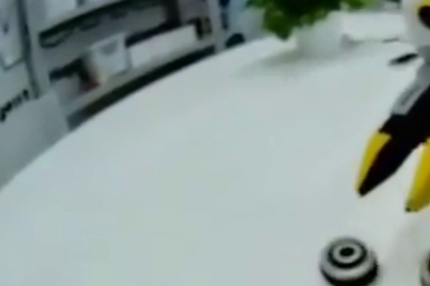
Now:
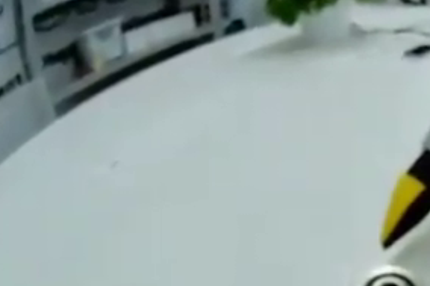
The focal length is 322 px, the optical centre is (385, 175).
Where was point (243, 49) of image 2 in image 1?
[242, 61]
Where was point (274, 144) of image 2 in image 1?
[269, 148]
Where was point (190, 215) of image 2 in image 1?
[200, 206]
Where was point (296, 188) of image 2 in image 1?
[285, 182]
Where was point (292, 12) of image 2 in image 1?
[287, 27]
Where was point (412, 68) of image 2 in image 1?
[396, 75]
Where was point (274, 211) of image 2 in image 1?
[267, 200]
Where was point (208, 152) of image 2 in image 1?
[214, 156]
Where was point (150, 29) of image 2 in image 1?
[153, 43]
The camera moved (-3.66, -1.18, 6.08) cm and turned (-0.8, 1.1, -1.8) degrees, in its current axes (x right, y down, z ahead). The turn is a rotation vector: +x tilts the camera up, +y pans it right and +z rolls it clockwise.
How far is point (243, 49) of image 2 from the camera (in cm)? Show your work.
In image 1: (242, 61)
Lens distortion: too large to triangulate
Depth ~ 85.1 cm
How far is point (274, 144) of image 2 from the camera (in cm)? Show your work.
In image 1: (269, 148)
Lens distortion: too large to triangulate
Depth ~ 34.6 cm
